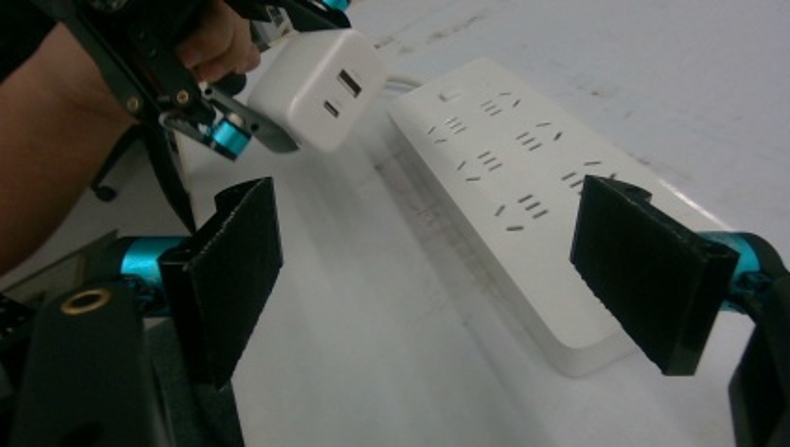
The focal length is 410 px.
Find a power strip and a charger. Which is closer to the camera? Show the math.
Power strip: pixel (509, 153), depth ~ 22.6 cm
Charger: pixel (321, 81), depth ~ 16.3 cm
Compare the depths: 16.3 < 22.6
Answer: charger
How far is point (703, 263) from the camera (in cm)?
7.0
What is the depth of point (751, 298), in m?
0.07
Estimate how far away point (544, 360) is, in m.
0.18
